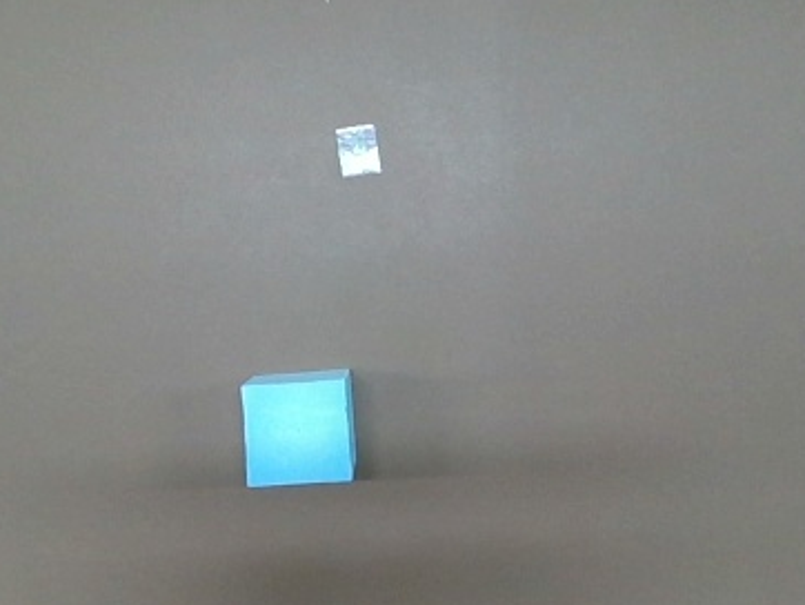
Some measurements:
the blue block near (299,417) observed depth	49.0 centimetres.
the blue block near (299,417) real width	6.2 centimetres.
